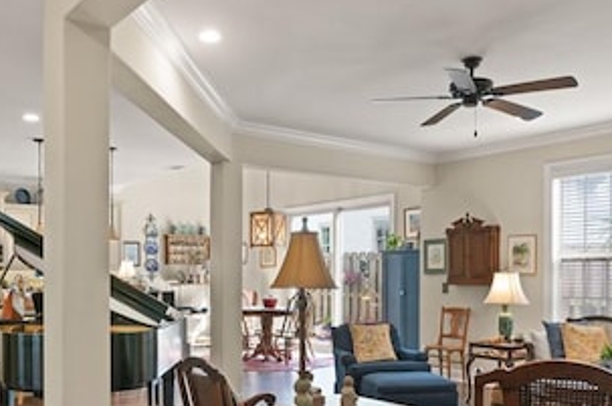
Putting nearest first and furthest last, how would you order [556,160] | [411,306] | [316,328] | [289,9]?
[289,9], [556,160], [411,306], [316,328]

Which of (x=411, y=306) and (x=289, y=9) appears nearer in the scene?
(x=289, y=9)

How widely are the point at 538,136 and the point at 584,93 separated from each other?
1425mm

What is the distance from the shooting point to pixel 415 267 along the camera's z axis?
8.64 meters

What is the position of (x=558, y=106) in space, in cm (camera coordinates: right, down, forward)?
(221, -82, 588)

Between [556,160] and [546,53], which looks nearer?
[546,53]

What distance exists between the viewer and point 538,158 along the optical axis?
703 cm

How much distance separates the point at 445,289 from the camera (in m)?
7.66

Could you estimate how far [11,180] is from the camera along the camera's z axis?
911cm

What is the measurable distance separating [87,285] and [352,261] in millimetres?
7593

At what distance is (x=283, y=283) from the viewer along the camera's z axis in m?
2.95

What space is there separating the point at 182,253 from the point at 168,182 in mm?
1246

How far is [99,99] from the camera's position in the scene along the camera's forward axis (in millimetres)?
2754

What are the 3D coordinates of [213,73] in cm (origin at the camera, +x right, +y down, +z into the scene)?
(-70, -93, 469)

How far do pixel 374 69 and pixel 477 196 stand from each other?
328 centimetres

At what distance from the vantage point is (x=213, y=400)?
2.74 meters

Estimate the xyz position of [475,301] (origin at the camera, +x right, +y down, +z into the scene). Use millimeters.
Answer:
(1978, 1195, 7400)

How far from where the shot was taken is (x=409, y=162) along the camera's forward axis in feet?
25.2

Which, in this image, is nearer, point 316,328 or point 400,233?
point 400,233

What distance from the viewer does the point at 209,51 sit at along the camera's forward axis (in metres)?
4.25

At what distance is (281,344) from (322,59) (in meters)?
6.94

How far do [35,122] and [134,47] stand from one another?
309 centimetres

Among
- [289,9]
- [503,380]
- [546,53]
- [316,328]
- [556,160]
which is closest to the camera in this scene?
[503,380]
